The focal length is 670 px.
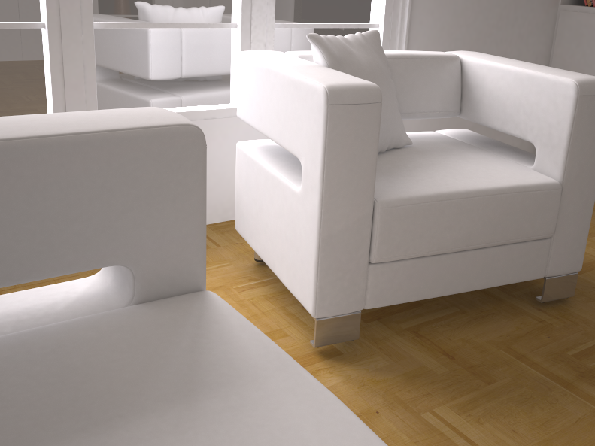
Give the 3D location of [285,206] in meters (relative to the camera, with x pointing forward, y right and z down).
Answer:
(2.14, -0.04, -0.05)

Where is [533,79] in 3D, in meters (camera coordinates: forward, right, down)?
(2.31, 0.83, -0.51)

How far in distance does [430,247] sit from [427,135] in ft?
2.74

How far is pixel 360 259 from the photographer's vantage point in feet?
6.62

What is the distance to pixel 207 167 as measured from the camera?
2975 millimetres

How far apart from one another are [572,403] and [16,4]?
226 cm

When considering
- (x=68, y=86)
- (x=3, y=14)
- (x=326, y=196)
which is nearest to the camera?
(x=326, y=196)

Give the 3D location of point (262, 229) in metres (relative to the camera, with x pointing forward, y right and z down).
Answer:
(2.37, -0.12, 0.02)

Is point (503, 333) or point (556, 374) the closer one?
point (556, 374)

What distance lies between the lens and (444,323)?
7.57ft

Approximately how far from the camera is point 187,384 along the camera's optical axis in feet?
3.38

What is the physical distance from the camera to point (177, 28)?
274 centimetres

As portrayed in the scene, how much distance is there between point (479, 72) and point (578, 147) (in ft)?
1.78

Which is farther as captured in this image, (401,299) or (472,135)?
(472,135)

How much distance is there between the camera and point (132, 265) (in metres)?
1.26

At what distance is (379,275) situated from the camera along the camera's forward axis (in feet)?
6.80

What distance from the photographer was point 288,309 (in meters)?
2.35

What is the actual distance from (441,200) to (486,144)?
76 cm

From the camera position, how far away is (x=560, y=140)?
2234 millimetres

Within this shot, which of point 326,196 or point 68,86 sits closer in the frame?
point 326,196

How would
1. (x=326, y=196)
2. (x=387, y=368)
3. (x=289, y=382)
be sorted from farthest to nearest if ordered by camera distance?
1. (x=387, y=368)
2. (x=326, y=196)
3. (x=289, y=382)

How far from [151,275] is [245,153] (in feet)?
4.01

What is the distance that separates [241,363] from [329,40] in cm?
143
